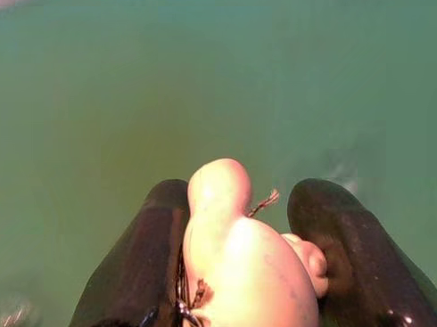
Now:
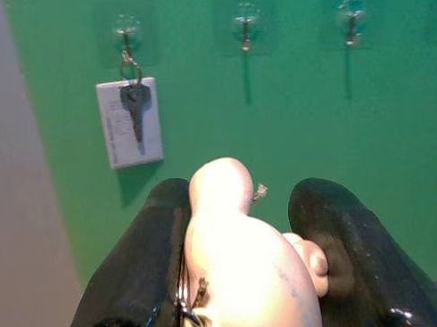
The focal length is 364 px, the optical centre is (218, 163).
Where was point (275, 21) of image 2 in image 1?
hidden
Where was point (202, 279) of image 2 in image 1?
moved
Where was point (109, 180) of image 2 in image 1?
out of view
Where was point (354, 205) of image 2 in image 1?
on the gripper
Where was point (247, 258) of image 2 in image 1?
moved
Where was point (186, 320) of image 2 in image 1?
moved
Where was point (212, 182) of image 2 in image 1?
moved
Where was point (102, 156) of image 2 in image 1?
out of view
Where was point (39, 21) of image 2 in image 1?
out of view
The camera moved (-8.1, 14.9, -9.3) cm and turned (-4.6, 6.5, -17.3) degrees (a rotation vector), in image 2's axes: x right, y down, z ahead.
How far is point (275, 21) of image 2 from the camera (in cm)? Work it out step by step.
Match in image 1: hidden, so can't triangulate
Depth by eye ≈ 31.1 cm
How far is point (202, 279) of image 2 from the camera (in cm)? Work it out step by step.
Match in image 1: it moved, so can't triangulate
Depth by eye ≈ 6.4 cm
